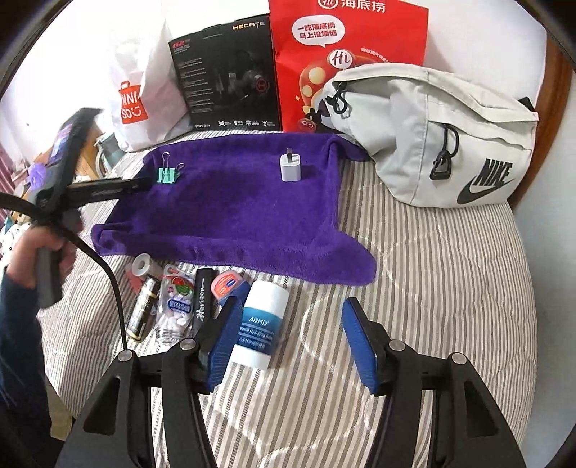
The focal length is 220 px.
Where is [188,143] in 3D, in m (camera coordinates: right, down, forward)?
(-0.186, -0.181, 0.333)

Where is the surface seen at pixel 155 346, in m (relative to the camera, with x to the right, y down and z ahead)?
(-0.148, 0.109, 0.188)

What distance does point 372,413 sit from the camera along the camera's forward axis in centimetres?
14.5

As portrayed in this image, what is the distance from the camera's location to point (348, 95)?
22.1 cm

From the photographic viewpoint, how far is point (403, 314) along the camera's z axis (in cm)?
19.3

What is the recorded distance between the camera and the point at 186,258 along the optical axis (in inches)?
9.13

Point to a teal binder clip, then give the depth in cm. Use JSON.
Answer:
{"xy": [167, 175], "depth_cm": 31.4}

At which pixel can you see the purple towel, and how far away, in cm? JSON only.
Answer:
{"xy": [234, 216], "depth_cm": 26.9}

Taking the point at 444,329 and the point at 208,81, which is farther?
the point at 208,81

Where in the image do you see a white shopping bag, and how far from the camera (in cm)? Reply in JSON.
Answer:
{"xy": [139, 97], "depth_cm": 28.0}

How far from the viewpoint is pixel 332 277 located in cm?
21.1

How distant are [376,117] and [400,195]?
0.106 meters

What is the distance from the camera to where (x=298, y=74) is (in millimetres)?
266

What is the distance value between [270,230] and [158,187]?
228 mm

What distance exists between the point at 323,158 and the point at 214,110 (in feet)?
0.843

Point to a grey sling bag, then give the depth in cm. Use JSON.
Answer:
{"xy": [439, 137], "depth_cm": 17.7}

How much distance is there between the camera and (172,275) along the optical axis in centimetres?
19.7

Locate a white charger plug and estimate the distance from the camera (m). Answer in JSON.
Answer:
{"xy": [291, 166], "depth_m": 0.276}

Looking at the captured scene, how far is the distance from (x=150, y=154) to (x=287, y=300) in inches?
14.55

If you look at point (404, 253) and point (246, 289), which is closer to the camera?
point (246, 289)

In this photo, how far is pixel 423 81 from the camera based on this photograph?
0.479 feet

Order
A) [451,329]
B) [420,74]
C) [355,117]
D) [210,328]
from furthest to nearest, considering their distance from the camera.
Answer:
[355,117] > [451,329] > [420,74] > [210,328]

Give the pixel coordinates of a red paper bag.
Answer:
(346,54)
